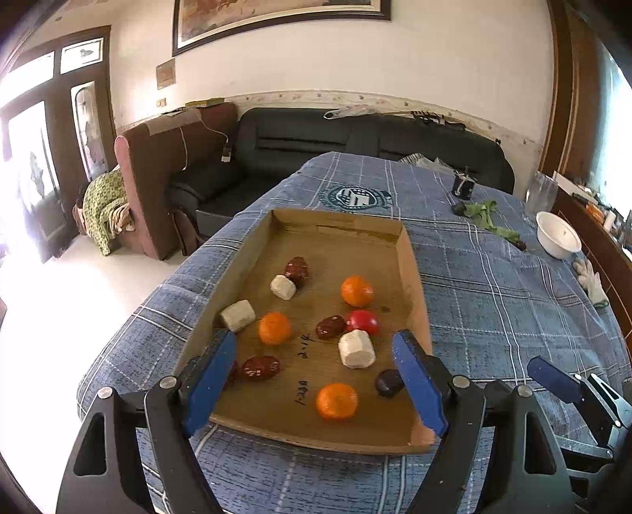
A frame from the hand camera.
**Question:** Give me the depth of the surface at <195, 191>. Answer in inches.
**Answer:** About 47.3 in.

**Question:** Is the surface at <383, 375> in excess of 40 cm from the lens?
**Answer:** Nope.

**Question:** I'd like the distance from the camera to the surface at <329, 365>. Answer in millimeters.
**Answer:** About 211 mm.

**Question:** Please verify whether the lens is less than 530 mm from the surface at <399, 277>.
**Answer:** Yep.

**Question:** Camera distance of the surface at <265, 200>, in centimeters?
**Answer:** About 45.4 cm.

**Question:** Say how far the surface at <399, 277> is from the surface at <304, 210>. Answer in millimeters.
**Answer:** About 169 mm.

